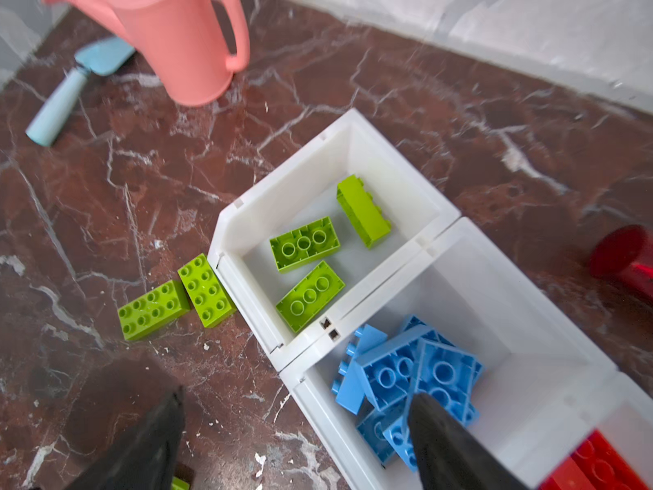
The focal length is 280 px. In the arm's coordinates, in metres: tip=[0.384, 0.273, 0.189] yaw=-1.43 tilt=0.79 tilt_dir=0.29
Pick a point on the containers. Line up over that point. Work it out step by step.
Containers: at (314, 178)
Spot straight below the gripper: (312, 370)
Gap right in the image ≈ 0.004 m
Gap up in the image ≈ 0.158 m
Image right, in the arm's axes = (cos(yaw), sin(yaw)) = (cos(-1.43), sin(-1.43)) = (0.140, -0.990)
Image up, in the arm's axes = (-sin(yaw), cos(yaw)) = (0.990, 0.140)
Move = gap right · image right + gap up · image up = 0.004 · (0.140, -0.990) + 0.158 · (0.990, 0.140) = (0.157, 0.018) m
Target = tip + move = (0.384, 0.273) + (0.157, 0.018) = (0.541, 0.291) m
Length of the move = √(0.157² + 0.018²) = 0.158 m
Already lined up (within 0.02 m)? 0.158 ≥ 0.02, so no
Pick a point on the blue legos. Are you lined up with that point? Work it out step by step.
Blue legos: at (411, 373)
Spot straight below the gripper: (312, 370)
Gap right in the image ≈ 0.071 m
Gap up in the image ≈ -0.003 m
Image right, in the arm's axes = (cos(yaw), sin(yaw)) = (cos(-1.43), sin(-1.43)) = (0.140, -0.990)
Image up, in the arm's axes = (-sin(yaw), cos(yaw)) = (0.990, 0.140)
Move = gap right · image right + gap up · image up = 0.071 · (0.140, -0.990) + (-0.003) · (0.990, 0.140) = (0.007, -0.071) m
Target = tip + move = (0.384, 0.273) + (0.007, -0.071) = (0.391, 0.202) m
Length of the move = √(0.007² + (-0.071)²) = 0.071 m
Lined up (within 0.02 m)? 0.071 ≥ 0.02, so no
